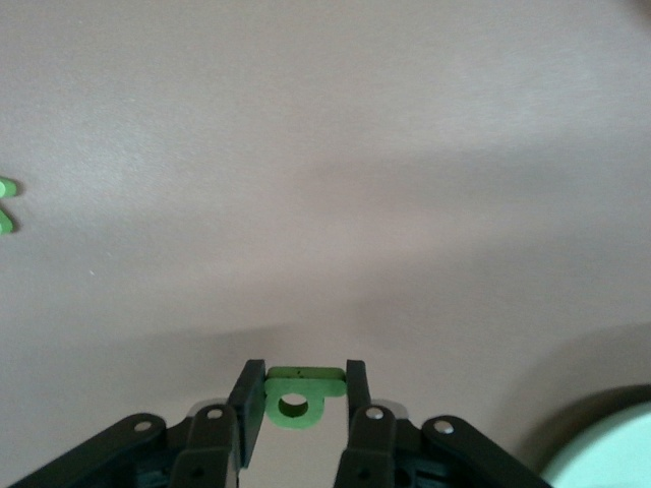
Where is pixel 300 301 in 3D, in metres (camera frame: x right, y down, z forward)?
(-0.016, 0.031, 0.227)

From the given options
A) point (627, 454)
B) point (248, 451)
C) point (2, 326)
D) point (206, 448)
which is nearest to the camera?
point (206, 448)

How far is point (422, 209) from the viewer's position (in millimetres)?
220

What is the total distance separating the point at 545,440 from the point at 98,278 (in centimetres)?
29.2

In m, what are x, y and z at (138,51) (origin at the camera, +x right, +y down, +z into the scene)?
(-0.096, -0.100, 0.198)

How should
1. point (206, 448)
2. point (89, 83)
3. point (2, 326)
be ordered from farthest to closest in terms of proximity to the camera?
point (2, 326), point (89, 83), point (206, 448)

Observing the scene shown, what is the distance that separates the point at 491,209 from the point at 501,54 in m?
0.082

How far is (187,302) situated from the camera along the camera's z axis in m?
0.225

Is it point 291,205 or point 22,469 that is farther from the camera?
point 22,469

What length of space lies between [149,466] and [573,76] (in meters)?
0.255

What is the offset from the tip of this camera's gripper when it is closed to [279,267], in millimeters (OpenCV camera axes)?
(-18, -51, 59)

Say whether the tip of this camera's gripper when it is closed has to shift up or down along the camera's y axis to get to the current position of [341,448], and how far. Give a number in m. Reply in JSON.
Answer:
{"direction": "down", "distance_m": 0.065}

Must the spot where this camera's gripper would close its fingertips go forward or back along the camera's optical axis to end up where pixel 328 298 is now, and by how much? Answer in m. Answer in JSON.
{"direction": "forward", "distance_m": 0.064}

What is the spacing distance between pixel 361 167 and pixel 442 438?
5.73 inches

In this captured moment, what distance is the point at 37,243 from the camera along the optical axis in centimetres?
21.5

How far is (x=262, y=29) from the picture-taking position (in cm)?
19.8

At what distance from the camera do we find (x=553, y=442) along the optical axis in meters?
0.253

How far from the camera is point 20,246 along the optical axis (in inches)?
8.48

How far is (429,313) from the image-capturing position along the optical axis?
232 mm

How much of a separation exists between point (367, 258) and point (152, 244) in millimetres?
120

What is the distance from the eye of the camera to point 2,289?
0.219 metres

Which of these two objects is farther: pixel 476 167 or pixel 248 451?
pixel 476 167

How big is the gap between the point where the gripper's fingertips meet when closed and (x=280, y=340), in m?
0.070

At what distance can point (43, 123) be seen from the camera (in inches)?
8.01

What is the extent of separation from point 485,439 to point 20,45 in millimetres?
264

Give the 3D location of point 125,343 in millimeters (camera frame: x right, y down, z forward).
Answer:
(-118, 55, 228)

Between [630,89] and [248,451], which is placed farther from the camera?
[630,89]
